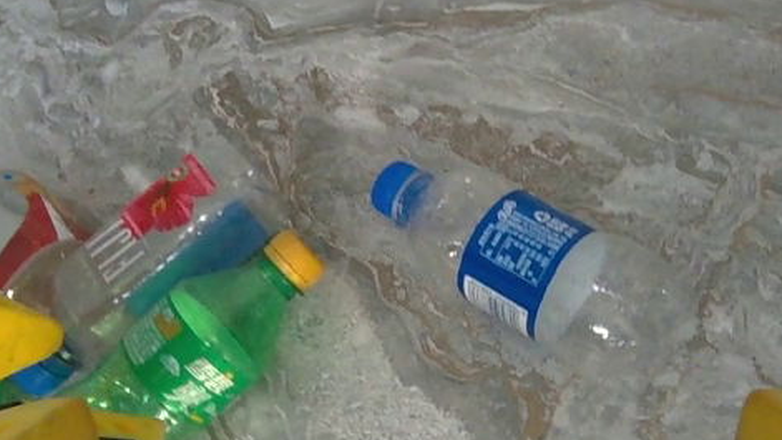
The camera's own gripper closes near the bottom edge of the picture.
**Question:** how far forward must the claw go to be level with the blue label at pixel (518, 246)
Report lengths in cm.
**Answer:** 16.3 cm.

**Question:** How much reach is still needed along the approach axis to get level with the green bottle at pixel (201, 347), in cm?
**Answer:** 16.1 cm.

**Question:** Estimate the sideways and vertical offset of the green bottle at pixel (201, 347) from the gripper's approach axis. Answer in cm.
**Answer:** Left: 9.5 cm; down: 11.9 cm.

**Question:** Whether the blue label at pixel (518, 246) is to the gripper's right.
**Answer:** Yep.

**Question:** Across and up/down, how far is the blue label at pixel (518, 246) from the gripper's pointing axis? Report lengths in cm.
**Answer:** Right: 4.4 cm; down: 6.7 cm.

